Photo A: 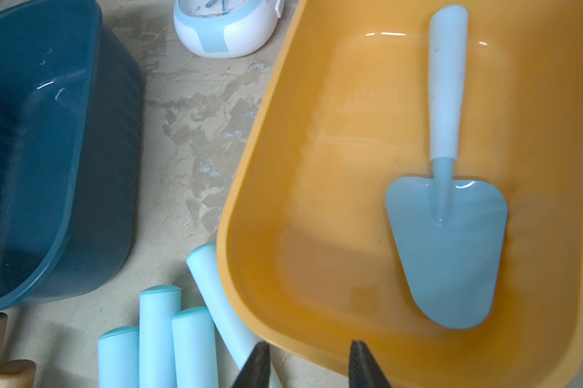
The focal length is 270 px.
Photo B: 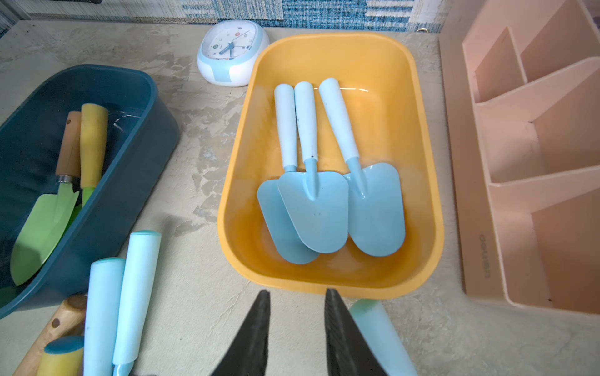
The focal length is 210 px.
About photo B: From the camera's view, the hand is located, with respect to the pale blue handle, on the right.
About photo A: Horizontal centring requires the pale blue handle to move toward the left.
